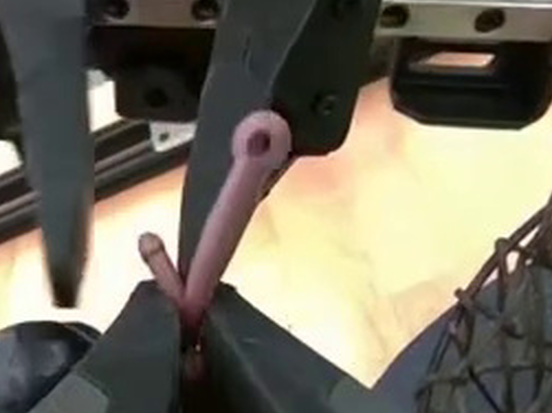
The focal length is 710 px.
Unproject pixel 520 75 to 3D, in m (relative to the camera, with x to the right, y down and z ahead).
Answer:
(0.056, -0.031, 0.185)

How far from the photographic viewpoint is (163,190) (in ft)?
1.768

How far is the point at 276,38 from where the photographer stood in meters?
0.135

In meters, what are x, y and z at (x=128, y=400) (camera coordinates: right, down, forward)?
(-0.014, 0.019, 0.068)

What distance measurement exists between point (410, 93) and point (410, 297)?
24.0cm

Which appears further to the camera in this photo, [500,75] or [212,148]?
[500,75]

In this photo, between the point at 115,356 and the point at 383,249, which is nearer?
the point at 115,356

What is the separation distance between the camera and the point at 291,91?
160 millimetres

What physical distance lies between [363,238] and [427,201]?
0.043m

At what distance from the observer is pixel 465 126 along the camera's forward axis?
18.4 centimetres

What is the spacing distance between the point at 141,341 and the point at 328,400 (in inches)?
0.92

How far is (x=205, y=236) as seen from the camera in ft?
0.320

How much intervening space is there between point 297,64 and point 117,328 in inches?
3.39

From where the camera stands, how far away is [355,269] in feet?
1.421

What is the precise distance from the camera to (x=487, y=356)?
27.5cm

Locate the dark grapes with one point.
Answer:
(20, 365)

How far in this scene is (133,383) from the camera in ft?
0.236

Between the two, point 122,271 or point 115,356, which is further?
point 122,271
